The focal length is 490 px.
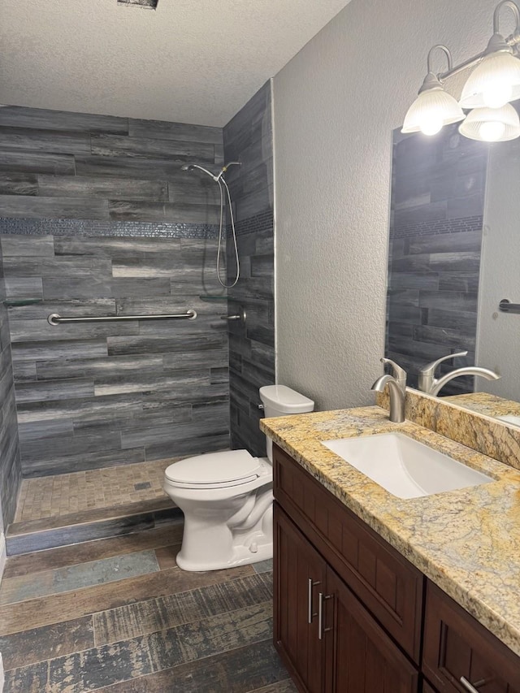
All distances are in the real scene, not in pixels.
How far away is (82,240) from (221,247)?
3.08ft

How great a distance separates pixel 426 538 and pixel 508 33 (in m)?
1.27

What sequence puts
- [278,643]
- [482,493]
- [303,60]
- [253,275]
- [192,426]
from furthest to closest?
[192,426], [253,275], [303,60], [278,643], [482,493]

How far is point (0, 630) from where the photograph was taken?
1997mm

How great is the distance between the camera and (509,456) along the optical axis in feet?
4.26

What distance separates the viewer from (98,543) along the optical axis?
8.68 ft

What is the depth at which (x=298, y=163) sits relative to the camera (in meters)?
2.40

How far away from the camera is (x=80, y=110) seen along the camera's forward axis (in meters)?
3.04

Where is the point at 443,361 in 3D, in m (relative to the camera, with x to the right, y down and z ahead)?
(0.59, 0.05, 1.57)

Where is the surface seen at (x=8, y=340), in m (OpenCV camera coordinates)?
(-1.59, -0.04, 3.09)

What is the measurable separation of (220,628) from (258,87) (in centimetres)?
268

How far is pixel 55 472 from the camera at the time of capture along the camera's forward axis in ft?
10.9

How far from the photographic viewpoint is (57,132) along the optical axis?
3.06 metres

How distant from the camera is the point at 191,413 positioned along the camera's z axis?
11.9 feet

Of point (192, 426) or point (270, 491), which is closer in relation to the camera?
point (270, 491)

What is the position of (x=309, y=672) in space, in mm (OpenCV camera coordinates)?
(149, 971, 1460)

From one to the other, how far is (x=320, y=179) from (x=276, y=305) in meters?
0.78

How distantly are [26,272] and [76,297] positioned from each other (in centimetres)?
34

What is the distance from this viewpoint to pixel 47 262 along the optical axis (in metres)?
3.15

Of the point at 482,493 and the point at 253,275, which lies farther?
the point at 253,275

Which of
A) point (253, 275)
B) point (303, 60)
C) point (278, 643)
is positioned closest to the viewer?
point (278, 643)

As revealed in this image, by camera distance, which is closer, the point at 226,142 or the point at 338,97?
the point at 338,97

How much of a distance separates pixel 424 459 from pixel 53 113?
2.96 meters
